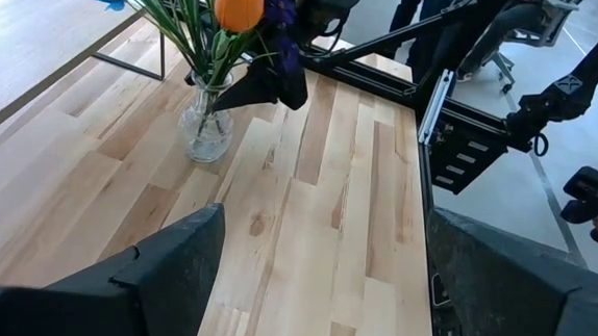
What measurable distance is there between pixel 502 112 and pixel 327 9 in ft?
9.02

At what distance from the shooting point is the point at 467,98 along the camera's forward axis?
2.60m

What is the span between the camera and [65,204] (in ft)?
1.28

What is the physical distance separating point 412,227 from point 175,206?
0.35m

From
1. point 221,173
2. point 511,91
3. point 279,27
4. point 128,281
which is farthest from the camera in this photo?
point 511,91

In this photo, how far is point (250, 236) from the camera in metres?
0.43

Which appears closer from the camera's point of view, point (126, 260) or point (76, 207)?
point (126, 260)

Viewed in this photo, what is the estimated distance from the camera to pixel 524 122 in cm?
72.8

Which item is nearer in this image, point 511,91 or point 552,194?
point 552,194

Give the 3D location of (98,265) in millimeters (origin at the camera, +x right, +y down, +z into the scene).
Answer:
(-39, 19, 66)

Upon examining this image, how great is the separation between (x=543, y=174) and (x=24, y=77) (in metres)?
2.92

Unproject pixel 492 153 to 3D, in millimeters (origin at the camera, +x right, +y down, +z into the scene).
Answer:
(448, -34, 774)

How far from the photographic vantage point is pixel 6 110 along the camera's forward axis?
0.28 meters

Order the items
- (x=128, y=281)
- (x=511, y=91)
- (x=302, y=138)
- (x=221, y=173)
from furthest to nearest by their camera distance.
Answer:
(x=511, y=91) > (x=302, y=138) > (x=221, y=173) > (x=128, y=281)

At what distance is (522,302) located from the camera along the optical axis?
6.7cm

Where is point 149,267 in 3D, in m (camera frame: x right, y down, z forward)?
(-0.029, 0.019, 0.065)

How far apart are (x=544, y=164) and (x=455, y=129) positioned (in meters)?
2.29

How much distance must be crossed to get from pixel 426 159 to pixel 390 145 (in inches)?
3.02

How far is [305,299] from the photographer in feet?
1.32

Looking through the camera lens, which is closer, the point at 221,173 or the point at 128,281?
the point at 128,281

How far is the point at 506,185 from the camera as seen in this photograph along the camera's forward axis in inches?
86.10

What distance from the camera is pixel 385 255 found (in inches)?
18.77

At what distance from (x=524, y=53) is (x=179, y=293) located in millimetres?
4301
